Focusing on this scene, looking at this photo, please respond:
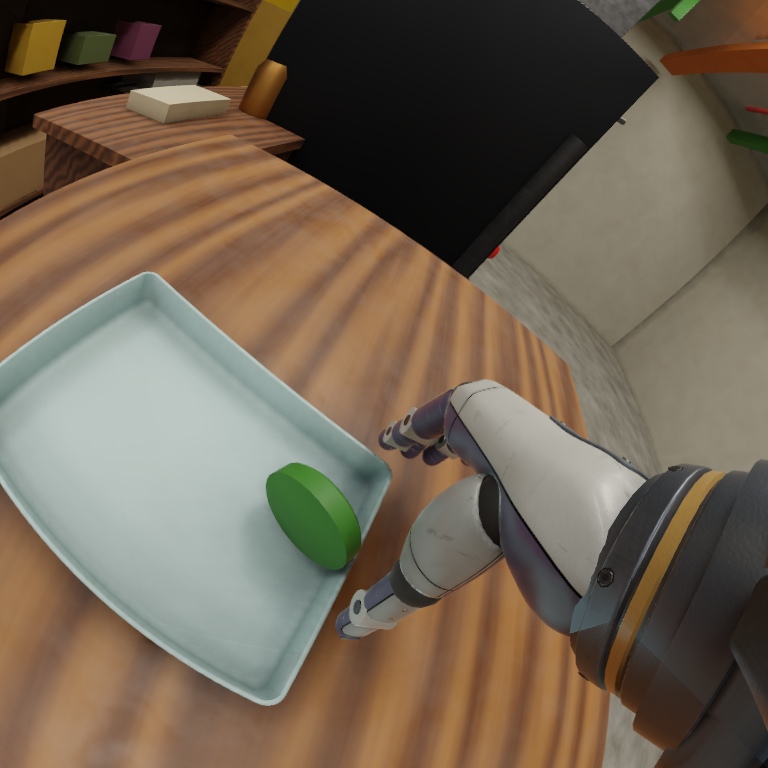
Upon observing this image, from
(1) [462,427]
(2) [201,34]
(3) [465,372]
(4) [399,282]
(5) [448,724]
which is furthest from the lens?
(2) [201,34]

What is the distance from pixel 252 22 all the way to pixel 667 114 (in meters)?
5.04

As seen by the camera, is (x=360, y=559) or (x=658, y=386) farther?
(x=658, y=386)

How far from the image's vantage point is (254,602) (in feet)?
0.49

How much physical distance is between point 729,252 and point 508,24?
6.01 meters

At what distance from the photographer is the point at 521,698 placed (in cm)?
18.4

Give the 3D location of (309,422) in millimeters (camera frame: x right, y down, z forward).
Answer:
(-48, 25, 218)

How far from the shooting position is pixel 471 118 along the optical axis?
0.86m

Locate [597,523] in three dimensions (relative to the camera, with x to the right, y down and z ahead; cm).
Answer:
(4.5, 3.0, 6.0)

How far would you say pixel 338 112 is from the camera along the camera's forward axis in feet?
3.02

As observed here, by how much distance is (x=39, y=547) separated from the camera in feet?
0.32

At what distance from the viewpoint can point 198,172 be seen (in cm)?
34.1

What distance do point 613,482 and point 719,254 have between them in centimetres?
687.9

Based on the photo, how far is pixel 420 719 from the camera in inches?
5.81

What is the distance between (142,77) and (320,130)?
135.1 centimetres

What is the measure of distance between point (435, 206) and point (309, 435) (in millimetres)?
1119

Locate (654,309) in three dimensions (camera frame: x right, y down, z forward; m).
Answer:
(4.583, -1.262, 4.552)

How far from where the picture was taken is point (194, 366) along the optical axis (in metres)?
0.21

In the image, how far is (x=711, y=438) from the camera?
2.89 meters

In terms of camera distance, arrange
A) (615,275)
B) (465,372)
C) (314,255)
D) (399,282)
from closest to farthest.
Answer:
1. (314,255)
2. (465,372)
3. (399,282)
4. (615,275)

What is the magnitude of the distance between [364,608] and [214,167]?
0.51m

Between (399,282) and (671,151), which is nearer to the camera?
(399,282)

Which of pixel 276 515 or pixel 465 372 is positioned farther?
pixel 465 372
